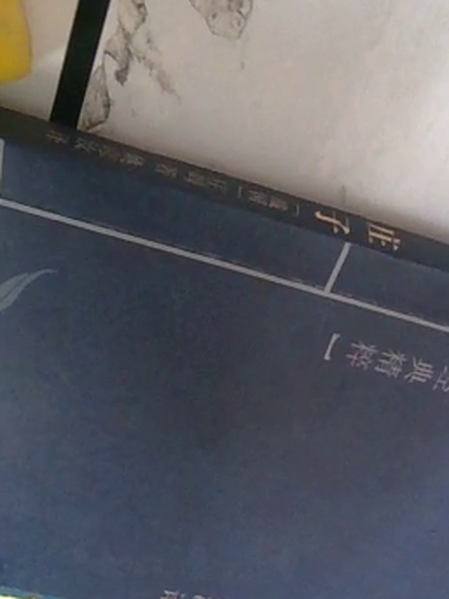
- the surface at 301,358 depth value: 0.110 metres
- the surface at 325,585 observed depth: 0.128 metres
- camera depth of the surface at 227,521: 0.123 metres
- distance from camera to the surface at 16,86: 0.101 metres
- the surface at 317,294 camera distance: 0.104 metres
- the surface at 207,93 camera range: 0.101 metres
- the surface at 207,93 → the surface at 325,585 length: 0.091 metres
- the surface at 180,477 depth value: 0.119 metres
